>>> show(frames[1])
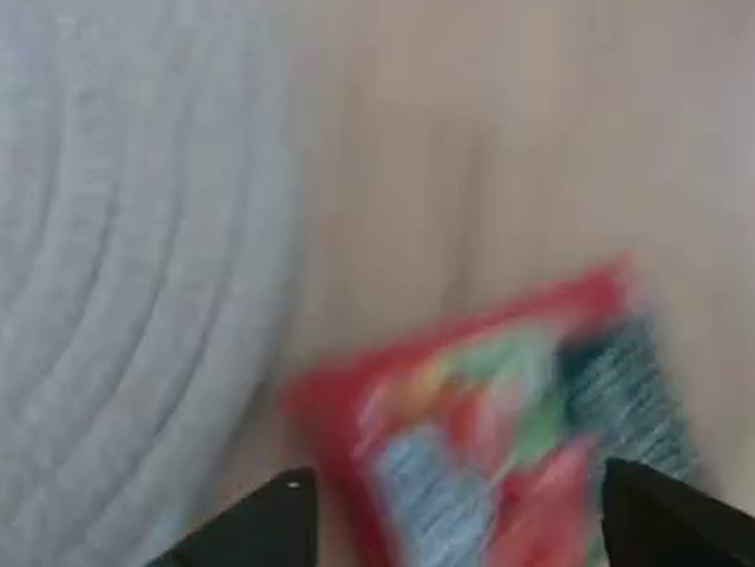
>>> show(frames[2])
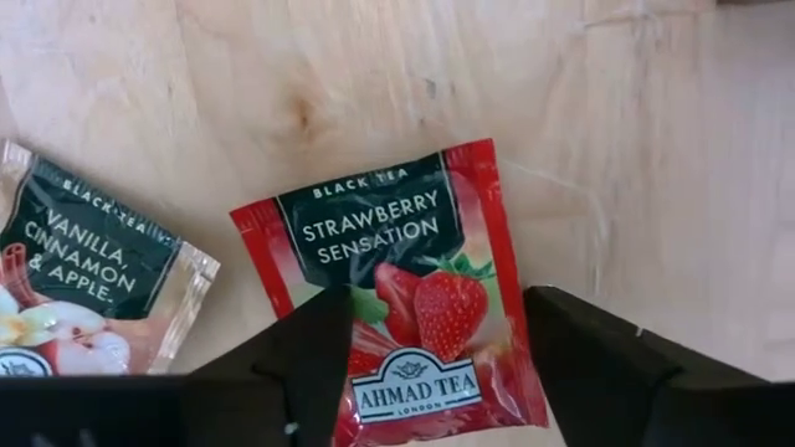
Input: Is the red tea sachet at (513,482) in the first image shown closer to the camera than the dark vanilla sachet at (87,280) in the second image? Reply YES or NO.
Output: NO
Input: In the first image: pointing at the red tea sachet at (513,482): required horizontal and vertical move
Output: right: 11 millimeters, down: 4 millimeters
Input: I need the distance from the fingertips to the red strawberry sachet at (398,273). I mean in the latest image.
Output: about 23 millimeters
